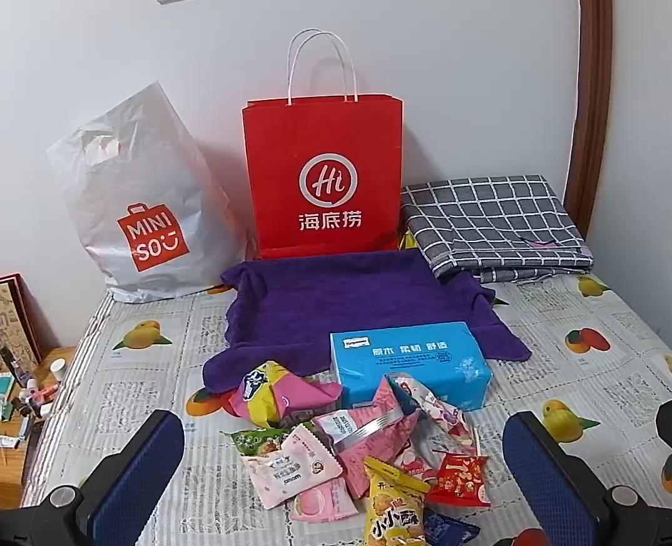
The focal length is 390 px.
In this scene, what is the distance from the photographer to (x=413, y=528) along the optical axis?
0.224m

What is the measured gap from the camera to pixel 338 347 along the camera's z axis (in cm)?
38.9

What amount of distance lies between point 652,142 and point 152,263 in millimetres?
915

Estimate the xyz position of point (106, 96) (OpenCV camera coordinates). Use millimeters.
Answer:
(-397, -315, 532)

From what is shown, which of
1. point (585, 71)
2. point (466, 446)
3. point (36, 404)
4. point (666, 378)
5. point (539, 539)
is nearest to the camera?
point (539, 539)

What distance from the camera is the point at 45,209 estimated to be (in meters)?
0.597

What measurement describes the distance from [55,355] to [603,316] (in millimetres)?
1106

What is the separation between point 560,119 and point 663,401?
61.2cm

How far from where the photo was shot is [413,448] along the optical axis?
0.319 meters

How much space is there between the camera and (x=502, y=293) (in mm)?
564

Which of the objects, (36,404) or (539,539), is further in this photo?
(36,404)

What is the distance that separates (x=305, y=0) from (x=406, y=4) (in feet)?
0.565

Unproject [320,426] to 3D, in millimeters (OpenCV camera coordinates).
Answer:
(-14, 132, 314)

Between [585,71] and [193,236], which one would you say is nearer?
[193,236]

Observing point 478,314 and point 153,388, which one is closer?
point 153,388

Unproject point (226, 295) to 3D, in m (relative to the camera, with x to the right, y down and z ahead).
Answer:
(-0.168, 0.033, 0.574)

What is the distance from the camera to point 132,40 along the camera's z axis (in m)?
0.495

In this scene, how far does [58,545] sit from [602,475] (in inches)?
16.86

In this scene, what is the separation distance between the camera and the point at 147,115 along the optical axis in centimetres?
41.0

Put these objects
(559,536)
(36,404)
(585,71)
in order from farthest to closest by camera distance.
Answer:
(585,71) → (36,404) → (559,536)

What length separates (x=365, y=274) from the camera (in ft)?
1.976

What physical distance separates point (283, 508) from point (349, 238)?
1.367 feet

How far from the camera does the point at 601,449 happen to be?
304mm
